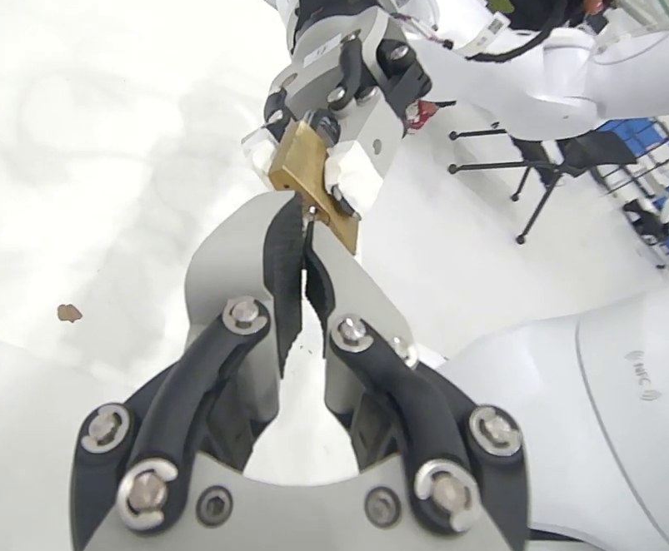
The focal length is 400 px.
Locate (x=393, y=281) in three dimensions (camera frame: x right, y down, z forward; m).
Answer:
(0.221, 0.022, 1.533)

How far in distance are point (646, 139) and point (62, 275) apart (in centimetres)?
629.5

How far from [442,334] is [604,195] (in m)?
5.099

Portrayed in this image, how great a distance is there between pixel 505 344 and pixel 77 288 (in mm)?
368

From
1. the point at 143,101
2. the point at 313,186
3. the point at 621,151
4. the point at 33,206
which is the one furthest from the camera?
the point at 621,151

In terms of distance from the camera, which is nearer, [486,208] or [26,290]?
[26,290]

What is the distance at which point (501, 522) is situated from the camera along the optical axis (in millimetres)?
67

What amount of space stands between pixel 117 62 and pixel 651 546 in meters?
0.595

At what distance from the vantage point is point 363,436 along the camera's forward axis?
0.089 m

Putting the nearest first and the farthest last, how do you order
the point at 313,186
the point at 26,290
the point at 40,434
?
the point at 313,186 < the point at 40,434 < the point at 26,290

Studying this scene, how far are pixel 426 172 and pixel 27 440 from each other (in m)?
2.171

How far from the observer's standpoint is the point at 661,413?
29.3 centimetres

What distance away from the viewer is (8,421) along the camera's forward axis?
197 millimetres

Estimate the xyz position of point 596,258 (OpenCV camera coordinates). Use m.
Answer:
(2.391, -0.154, 3.706)

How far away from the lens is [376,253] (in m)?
1.535

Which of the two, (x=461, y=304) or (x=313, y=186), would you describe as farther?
(x=461, y=304)

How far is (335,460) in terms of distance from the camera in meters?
0.320

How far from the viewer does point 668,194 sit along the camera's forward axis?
479.8cm

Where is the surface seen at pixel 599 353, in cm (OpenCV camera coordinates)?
(21.8, 6.4, 34.2)

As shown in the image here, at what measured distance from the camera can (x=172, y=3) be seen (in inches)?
16.76

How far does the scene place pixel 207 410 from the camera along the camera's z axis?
74 millimetres

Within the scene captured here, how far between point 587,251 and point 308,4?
13.400 feet

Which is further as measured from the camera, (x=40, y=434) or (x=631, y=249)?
(x=631, y=249)
